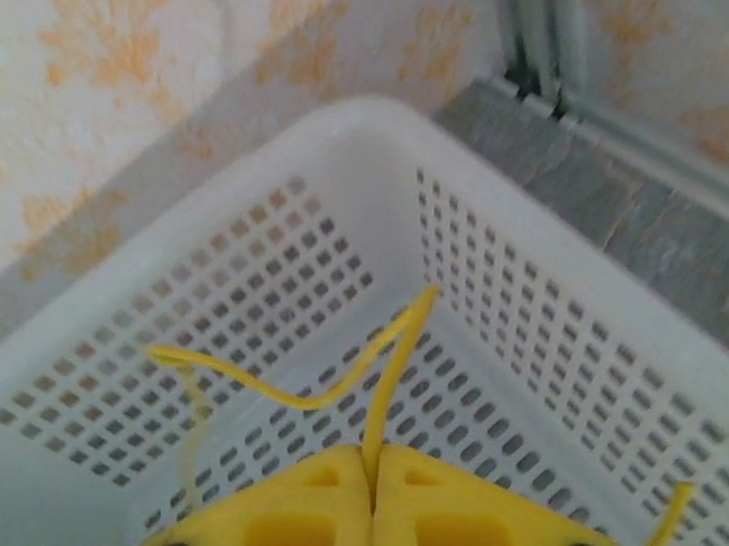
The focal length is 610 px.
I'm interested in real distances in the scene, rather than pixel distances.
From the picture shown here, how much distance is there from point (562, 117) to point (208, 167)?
215 mm

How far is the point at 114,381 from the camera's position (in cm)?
27.4

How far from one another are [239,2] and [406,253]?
139mm

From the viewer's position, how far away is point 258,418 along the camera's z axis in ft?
1.02

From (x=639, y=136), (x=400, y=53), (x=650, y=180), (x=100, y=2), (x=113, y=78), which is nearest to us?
(x=100, y=2)

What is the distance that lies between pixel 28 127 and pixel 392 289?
0.588 ft

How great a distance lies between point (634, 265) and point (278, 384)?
0.19 m

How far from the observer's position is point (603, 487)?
0.24 metres

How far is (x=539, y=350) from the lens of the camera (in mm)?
238

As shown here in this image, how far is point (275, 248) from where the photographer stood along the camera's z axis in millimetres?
277

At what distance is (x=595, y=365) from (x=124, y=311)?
18.7cm

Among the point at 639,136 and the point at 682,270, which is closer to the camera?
the point at 682,270

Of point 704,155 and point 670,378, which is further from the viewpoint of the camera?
point 704,155

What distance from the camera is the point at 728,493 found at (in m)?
0.18

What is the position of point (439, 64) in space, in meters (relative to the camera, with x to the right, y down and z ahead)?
(0.046, -0.127, 0.365)

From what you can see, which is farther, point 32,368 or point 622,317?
point 32,368

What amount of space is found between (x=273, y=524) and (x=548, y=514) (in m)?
0.03

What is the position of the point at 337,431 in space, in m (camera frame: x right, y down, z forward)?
(-0.013, 0.076, 0.297)

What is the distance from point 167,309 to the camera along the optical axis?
268mm

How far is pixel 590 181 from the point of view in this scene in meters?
0.32

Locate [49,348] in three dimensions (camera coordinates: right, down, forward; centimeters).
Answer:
(-12.8, 3.1, 25.1)

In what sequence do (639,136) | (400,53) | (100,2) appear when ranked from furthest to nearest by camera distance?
(639,136)
(400,53)
(100,2)

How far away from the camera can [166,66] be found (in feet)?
0.87
